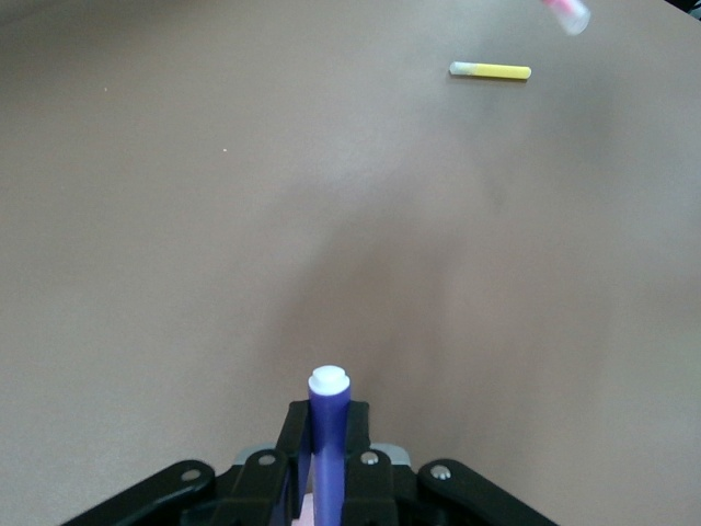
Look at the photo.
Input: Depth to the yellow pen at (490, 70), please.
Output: 56.7 cm
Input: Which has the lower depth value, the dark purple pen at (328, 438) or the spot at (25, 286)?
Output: The dark purple pen at (328, 438)
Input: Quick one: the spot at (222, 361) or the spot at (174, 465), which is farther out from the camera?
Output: The spot at (222, 361)
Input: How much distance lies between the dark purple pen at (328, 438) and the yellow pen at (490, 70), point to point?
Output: 56.3 cm
